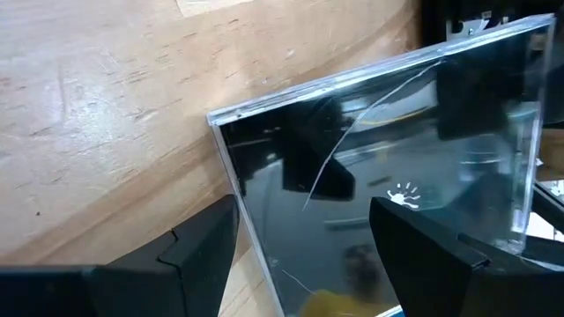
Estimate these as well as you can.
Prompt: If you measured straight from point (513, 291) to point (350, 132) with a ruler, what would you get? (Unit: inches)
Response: Around 3.0in.

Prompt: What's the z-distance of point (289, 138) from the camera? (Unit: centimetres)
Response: 11.1cm or so.

